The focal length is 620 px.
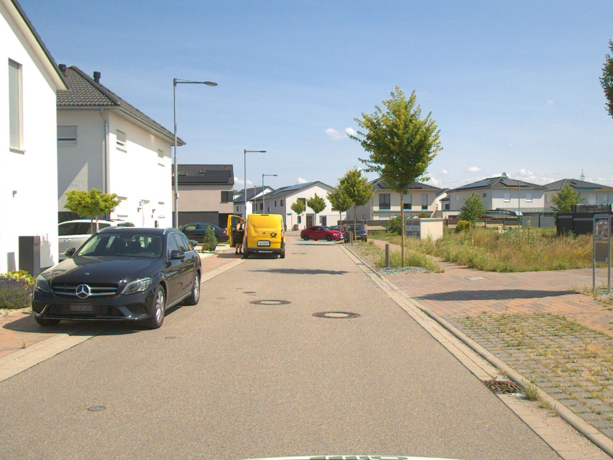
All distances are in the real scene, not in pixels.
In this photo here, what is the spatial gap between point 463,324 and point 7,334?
657 cm

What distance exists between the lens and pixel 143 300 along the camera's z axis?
28.8 ft

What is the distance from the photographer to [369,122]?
808 inches

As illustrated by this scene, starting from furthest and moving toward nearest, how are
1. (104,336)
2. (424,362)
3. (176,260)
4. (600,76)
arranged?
(600,76), (176,260), (104,336), (424,362)

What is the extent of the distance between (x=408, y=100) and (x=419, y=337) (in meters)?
13.9

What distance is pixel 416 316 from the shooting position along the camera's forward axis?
424 inches

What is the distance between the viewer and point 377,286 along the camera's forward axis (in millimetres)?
16053

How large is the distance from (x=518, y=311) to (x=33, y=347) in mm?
7468

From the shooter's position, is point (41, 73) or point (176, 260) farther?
point (41, 73)

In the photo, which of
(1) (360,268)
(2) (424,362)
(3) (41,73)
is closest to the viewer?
(2) (424,362)

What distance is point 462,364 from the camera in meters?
6.96

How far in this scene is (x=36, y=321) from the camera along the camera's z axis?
385 inches

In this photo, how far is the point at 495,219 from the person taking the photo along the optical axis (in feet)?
240

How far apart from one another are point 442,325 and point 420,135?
12.1 metres

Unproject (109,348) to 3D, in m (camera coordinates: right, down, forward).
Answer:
(-2.47, 1.42, 7.86)

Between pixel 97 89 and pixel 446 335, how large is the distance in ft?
72.0

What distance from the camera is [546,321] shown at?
9415 millimetres

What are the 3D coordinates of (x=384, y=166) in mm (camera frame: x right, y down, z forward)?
(2607, -1991, 20460)

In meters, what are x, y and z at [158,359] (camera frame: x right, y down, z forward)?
(-1.69, 1.41, 7.15)

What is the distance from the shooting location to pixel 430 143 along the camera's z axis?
2006 centimetres

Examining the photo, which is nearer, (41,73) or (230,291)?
(230,291)

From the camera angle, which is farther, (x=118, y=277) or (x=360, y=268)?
(x=360, y=268)

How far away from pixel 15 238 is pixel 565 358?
14.5m
